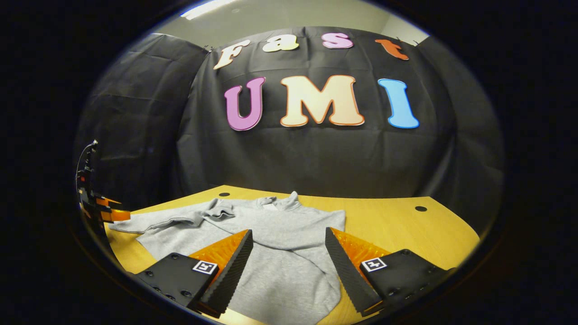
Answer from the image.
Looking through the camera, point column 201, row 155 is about 82 cm away.
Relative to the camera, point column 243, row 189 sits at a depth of 73 cm.
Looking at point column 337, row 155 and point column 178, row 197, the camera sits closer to point column 337, row 155.
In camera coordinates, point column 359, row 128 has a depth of 54 cm.
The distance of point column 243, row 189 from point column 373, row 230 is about 64 cm.
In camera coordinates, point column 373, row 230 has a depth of 30 cm.
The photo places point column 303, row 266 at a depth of 20 cm.
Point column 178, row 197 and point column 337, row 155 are 110 cm apart.
